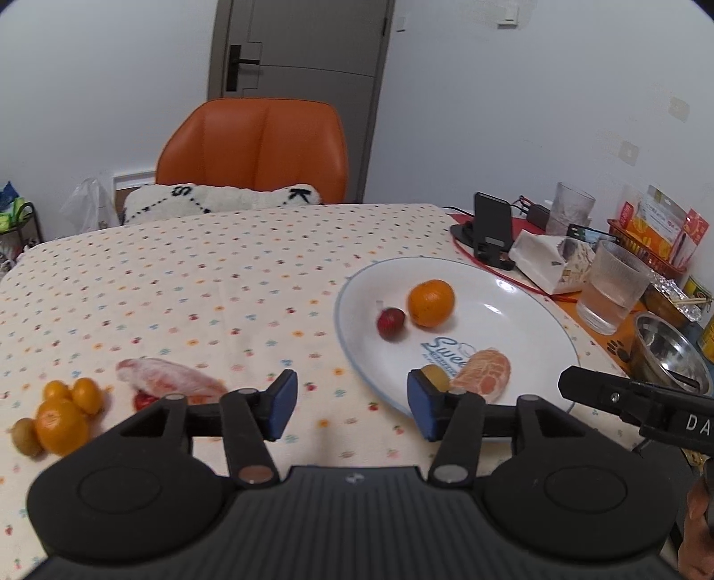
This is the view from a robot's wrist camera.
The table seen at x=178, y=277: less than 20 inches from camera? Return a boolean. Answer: True
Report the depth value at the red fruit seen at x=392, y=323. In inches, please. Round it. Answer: 10 inches or so.
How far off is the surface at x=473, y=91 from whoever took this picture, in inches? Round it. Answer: It's about 39 inches away.
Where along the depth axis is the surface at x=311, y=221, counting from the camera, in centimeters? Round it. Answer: 46 centimeters.
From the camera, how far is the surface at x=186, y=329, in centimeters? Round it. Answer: The camera is 25 centimeters from the surface at x=186, y=329.
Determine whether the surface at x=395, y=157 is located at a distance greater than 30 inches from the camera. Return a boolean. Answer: True
